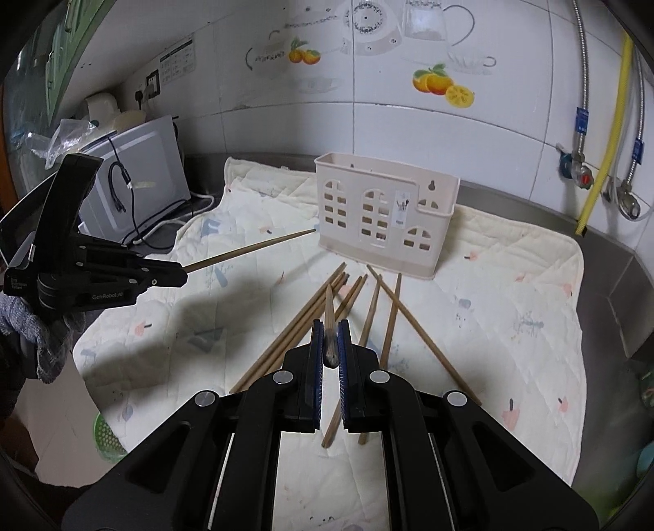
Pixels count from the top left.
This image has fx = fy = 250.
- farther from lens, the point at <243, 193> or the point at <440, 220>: the point at <243, 193>
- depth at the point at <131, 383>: 0.211 m
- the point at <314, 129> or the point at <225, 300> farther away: the point at <314, 129>
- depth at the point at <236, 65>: 0.386 m
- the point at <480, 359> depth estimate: 0.239 m
